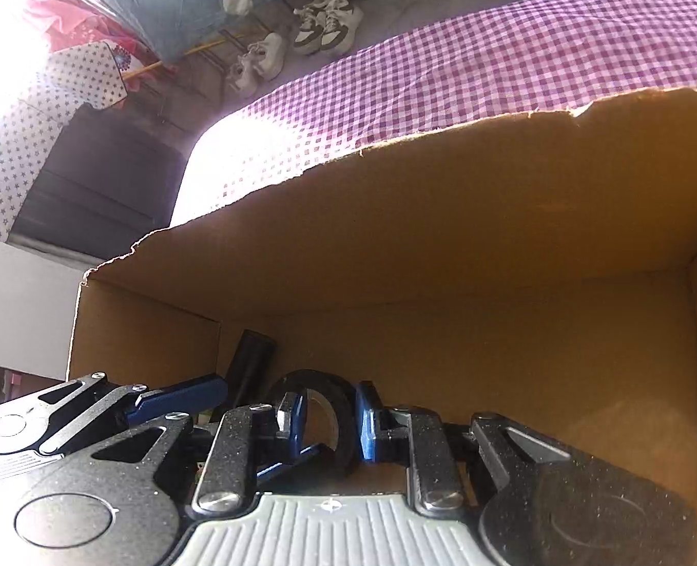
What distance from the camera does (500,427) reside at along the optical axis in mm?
81

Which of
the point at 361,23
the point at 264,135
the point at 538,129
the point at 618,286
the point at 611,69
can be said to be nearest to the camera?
the point at 538,129

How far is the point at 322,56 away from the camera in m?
1.056

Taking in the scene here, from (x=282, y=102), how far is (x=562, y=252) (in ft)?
0.883

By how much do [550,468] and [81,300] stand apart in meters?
0.219

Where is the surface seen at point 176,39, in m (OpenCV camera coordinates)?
(-0.654, -0.962, 1.165)

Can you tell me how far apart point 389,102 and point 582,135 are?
0.195m

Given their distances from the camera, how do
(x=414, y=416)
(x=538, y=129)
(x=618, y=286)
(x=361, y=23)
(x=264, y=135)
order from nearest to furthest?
(x=538, y=129)
(x=414, y=416)
(x=618, y=286)
(x=264, y=135)
(x=361, y=23)

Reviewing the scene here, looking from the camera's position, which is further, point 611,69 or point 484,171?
point 611,69

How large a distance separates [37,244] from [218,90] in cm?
95.4

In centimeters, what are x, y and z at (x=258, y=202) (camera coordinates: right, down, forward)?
(-2.5, -2.3, 10.5)

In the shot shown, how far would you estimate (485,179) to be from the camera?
8.5 cm

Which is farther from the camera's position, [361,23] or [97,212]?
[361,23]

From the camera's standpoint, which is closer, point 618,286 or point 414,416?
point 414,416

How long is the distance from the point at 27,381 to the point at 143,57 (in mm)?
1297

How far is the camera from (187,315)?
0.753 feet

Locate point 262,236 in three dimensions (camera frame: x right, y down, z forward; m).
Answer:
(-0.028, -0.015, 0.125)

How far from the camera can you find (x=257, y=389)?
0.211 metres

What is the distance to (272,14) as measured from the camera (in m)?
1.142

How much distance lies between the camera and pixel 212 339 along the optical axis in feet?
0.799

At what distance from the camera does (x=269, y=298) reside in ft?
0.624

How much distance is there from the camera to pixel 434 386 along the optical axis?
0.161 meters

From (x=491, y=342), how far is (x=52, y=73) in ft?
3.872
